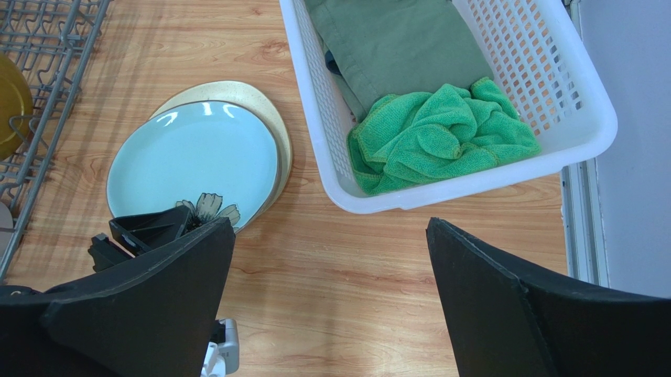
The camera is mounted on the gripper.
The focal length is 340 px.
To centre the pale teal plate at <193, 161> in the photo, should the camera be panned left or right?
left

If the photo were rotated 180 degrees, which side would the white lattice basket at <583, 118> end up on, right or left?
left

